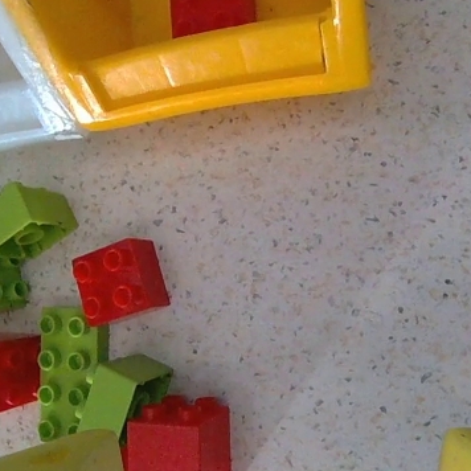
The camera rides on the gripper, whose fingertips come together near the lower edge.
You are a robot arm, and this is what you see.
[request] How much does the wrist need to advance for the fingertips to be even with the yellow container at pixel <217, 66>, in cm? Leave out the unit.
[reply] 13
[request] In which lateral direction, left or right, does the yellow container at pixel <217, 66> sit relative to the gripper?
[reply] left
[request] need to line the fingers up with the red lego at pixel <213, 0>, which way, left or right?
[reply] left
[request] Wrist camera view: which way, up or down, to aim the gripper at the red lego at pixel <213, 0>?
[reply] up
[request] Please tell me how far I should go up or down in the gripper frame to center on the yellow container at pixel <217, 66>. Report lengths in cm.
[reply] up by 5
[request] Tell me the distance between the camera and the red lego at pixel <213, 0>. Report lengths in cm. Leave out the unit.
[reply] 21
